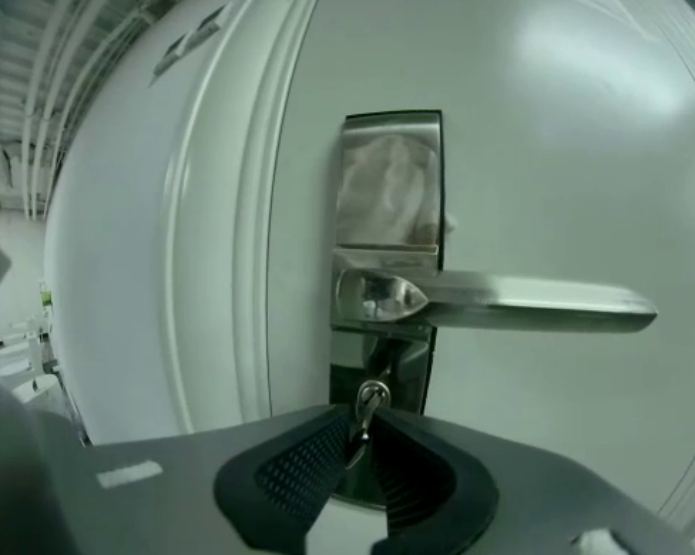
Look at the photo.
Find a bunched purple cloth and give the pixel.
no bunched purple cloth in view

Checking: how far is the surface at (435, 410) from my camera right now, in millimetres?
approx. 127mm

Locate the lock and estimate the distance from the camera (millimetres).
(385, 359), 126mm

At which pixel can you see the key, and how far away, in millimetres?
(369, 402), 132mm

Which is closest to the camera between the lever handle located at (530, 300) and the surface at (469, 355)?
the lever handle located at (530, 300)

